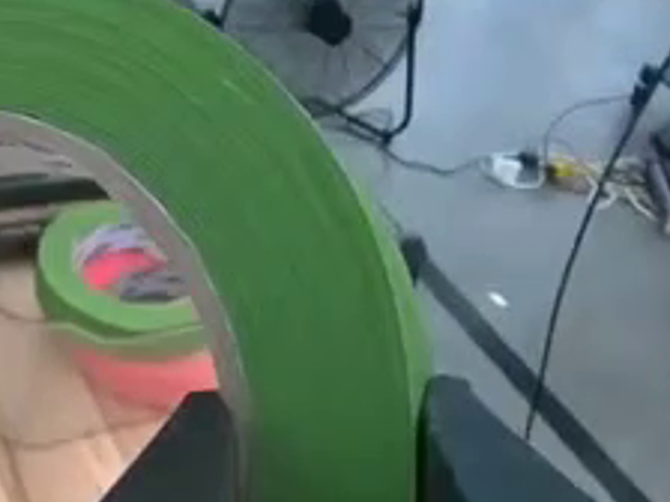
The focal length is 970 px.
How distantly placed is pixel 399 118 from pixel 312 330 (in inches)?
102.72

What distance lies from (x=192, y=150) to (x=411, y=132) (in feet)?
8.586

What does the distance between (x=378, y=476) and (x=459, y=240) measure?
2.272m

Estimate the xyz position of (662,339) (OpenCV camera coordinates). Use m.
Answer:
(0.714, 0.197, 2.255)

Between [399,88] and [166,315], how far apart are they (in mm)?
2307

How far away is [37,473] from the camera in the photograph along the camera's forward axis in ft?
1.665

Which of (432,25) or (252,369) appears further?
(432,25)

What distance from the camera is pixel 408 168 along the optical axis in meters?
2.547

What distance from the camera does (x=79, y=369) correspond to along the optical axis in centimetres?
57.3

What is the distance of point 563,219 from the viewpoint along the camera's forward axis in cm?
255.5

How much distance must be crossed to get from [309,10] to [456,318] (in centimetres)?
81.6

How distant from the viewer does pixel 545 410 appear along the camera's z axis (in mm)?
1949

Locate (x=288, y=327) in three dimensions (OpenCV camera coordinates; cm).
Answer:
(-0.5, 0.8, 10.3)

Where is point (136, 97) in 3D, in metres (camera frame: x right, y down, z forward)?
(-0.023, -0.017, 0.108)

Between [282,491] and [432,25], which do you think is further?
[432,25]

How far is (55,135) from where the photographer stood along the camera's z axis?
110 mm

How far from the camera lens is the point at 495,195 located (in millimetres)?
2557

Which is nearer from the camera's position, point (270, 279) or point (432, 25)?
point (270, 279)

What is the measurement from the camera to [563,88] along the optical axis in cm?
318.1

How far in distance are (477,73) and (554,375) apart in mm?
1318

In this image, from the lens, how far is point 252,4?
2.353 metres
